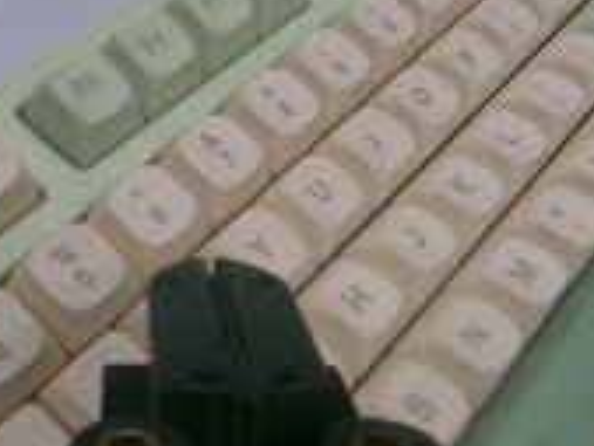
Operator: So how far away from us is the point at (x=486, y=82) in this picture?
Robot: 18.6 centimetres
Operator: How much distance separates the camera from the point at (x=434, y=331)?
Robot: 14.2 centimetres
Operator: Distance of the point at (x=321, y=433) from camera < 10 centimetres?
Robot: yes
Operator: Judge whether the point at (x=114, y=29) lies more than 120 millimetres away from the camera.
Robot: yes
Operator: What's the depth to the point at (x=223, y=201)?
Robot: 14.5 centimetres
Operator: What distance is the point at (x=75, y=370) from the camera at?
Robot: 11.7 centimetres
